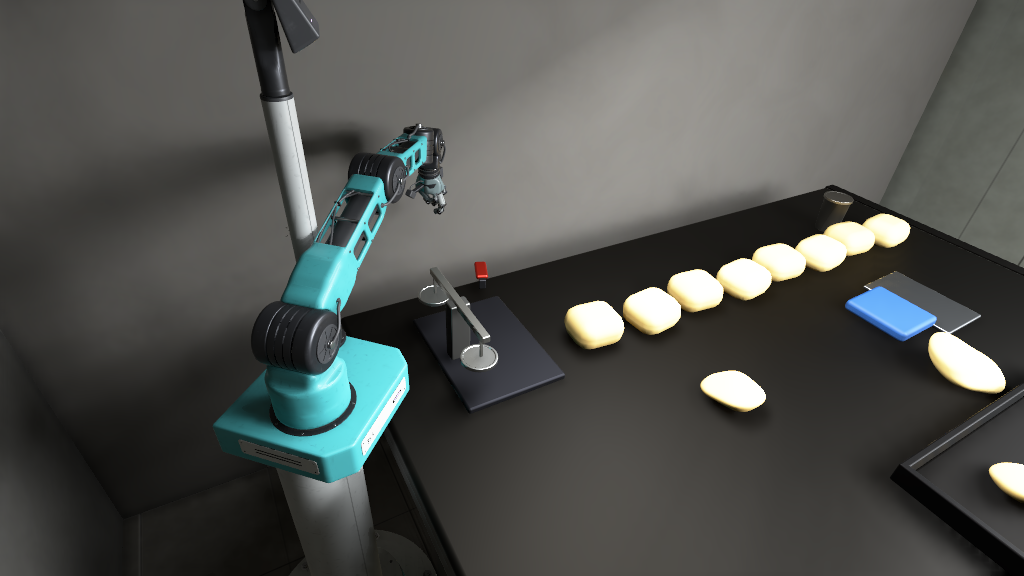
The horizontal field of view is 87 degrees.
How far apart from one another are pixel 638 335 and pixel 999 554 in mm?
813

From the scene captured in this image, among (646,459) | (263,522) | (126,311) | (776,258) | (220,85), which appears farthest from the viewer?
(263,522)

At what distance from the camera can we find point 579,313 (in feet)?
4.624

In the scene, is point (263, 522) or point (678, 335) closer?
point (678, 335)

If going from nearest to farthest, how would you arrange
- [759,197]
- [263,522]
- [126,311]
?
[126,311]
[263,522]
[759,197]

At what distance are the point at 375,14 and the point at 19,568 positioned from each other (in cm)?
145.5

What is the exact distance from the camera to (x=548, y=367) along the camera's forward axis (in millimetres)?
1339

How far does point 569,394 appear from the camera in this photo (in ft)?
4.242

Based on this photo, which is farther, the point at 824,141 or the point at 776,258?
the point at 824,141

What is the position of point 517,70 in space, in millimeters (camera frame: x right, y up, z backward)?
(17, 654, -1639)

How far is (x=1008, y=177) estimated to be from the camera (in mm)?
3012

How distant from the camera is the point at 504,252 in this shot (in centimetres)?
200.1

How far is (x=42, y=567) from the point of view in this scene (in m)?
1.217

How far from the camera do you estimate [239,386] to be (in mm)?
1753

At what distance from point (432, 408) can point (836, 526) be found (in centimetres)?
84.5

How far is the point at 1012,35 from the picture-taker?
285.2 centimetres

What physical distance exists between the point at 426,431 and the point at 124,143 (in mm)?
959

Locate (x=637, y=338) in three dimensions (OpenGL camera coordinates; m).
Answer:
(0.339, -0.136, -1.473)

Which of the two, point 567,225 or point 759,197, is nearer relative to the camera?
point 567,225

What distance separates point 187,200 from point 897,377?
6.119 feet

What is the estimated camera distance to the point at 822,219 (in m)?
2.004

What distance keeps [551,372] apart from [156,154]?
3.538ft

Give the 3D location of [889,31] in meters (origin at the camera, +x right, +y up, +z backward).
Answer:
(1.673, 1.137, -2.416)
